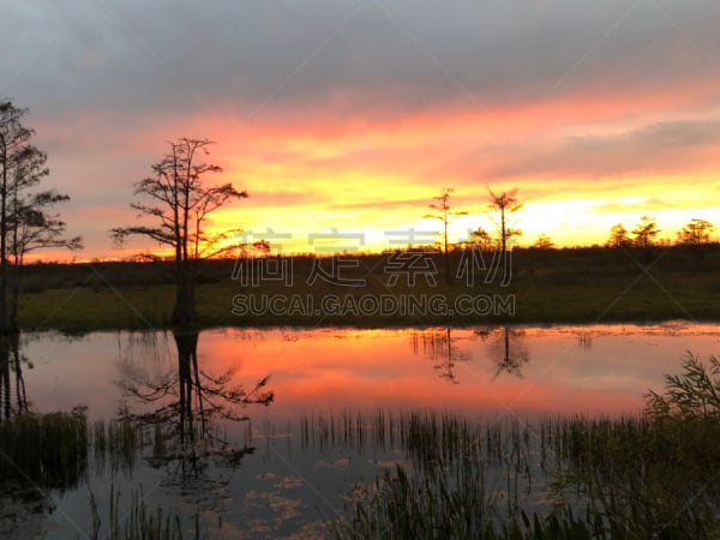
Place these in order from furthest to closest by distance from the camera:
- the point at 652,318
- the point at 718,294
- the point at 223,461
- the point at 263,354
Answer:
1. the point at 718,294
2. the point at 652,318
3. the point at 263,354
4. the point at 223,461

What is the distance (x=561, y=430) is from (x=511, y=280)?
50568 mm

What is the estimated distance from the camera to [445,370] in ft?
76.5

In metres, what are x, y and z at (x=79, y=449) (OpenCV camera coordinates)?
(-6.34, 4.07, 14.01)

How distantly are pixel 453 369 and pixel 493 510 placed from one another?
14.1 m

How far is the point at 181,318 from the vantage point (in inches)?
1608

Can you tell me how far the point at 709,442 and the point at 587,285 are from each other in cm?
5201

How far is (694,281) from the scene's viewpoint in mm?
57443

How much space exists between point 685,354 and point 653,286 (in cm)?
3376

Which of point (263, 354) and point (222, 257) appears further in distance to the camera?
point (222, 257)

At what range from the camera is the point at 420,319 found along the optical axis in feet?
136

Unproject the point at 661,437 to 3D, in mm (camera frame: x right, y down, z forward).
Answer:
(5346, 2969, 10729)

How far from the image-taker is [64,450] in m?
13.8

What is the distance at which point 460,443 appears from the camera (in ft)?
43.4

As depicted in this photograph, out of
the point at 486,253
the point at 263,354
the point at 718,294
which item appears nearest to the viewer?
the point at 263,354

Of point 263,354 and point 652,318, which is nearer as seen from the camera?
point 263,354

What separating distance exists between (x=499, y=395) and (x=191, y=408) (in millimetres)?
9545

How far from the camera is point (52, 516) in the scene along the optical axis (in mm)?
10551

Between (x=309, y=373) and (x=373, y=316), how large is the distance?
2030 centimetres

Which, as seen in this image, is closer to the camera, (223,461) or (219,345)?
(223,461)

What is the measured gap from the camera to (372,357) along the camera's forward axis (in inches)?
1079

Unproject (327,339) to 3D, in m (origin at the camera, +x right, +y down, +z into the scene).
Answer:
(-1.82, 3.83, 33.95)

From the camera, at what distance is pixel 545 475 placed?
11.5 meters
